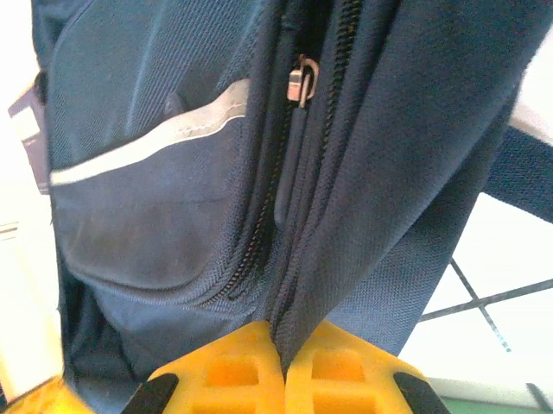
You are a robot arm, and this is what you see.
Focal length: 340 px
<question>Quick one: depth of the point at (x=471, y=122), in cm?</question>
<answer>About 7.3 cm.</answer>
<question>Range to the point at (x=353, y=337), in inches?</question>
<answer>Maybe 3.0 in.</answer>
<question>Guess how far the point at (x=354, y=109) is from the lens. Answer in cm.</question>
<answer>Around 7.5 cm.</answer>
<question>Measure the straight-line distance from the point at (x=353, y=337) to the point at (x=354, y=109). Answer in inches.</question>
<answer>Straight line: 2.0 in.</answer>
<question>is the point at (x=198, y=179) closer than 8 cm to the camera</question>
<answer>no</answer>
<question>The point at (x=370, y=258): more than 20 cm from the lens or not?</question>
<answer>no</answer>
